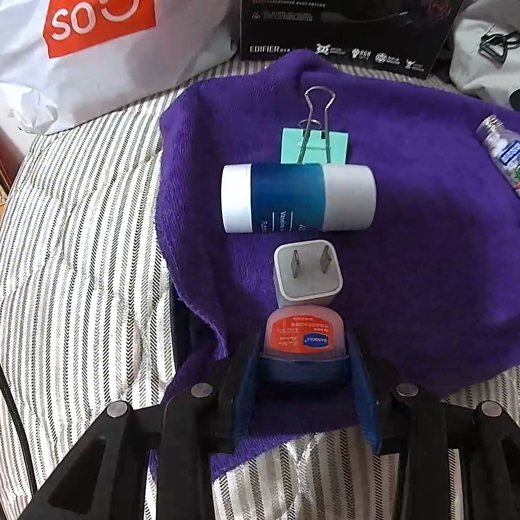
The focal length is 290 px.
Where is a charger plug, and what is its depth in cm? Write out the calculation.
Position in the image: (306, 268)
Edge pixels: (273, 276), (340, 271)
Size in the image = sqrt((340 - 273)^2 + (276 - 271)^2) = 67 px
Physical size ≈ 2.9 cm
Depth = focal length * physical size / size in the image = 290 * 2.9 / 67 = 12.6 cm
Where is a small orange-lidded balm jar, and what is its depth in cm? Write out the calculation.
Position in the image: (298, 331)
Edge pixels: (265, 333), (344, 333)
Size in the image = 344 - 265 = 79 px
Physical size ≈ 3.2 cm
Depth = focal length * physical size / size in the image = 290 * 3.2 / 79 = 11.7 cm
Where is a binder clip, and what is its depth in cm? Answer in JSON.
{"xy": [311, 143], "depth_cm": 16.6}
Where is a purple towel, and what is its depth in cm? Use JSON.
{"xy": [453, 293], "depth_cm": 15.6}
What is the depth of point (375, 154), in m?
0.189
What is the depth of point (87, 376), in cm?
11.7
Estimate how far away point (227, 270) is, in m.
0.142
